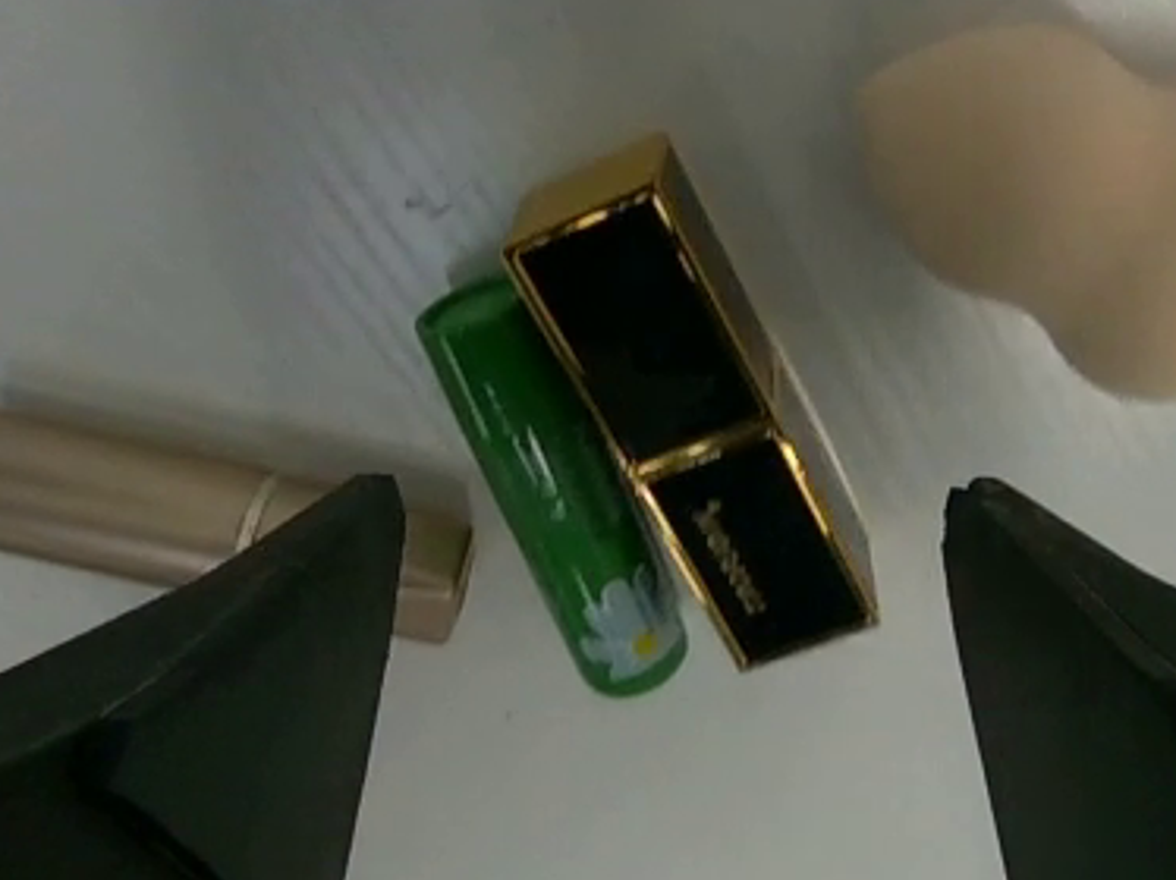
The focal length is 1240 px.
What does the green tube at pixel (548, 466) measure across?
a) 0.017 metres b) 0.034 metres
a)
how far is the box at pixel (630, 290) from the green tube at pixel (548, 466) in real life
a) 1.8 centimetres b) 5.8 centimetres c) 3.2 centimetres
c)
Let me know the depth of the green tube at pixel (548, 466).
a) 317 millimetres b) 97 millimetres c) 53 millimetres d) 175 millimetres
d)
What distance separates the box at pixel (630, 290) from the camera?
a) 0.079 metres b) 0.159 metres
b)
